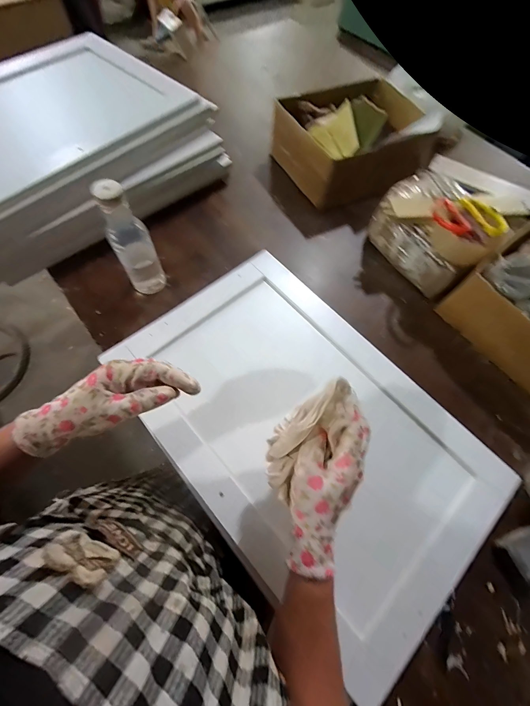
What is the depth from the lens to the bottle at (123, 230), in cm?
48.7
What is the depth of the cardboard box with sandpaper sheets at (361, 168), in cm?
68.7
